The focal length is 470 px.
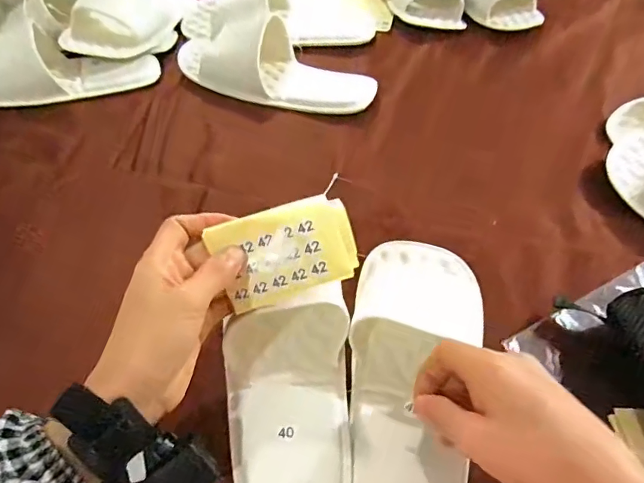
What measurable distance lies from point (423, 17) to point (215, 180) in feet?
1.360

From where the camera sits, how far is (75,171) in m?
0.578

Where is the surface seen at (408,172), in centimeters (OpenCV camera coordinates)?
(9.1, -7.0, 51.5)

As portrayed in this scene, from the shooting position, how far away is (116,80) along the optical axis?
588 mm

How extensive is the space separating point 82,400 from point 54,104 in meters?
0.429

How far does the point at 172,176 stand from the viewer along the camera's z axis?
493mm

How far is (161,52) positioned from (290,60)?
0.166 meters

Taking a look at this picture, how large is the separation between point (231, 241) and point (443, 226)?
0.241 m

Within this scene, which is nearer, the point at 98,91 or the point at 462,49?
the point at 98,91

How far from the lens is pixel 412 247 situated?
41.5 centimetres

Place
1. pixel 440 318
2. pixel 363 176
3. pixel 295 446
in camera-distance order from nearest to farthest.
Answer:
pixel 295 446 < pixel 440 318 < pixel 363 176

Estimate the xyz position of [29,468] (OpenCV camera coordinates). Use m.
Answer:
(-0.146, 0.114, 0.221)

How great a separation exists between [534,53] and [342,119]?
0.985 feet

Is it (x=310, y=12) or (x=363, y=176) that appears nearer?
(x=363, y=176)

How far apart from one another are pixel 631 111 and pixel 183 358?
57.5cm

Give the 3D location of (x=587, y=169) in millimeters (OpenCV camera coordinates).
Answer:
(279, -73, 516)

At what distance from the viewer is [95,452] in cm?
23.7

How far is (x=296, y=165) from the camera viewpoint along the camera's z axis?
0.513 metres

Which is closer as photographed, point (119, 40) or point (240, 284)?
point (240, 284)

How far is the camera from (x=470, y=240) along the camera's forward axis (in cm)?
46.3

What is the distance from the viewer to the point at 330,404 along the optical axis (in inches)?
12.46

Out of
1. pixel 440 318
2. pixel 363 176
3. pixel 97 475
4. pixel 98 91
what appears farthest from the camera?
pixel 98 91

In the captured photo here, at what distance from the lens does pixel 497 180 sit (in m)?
0.515
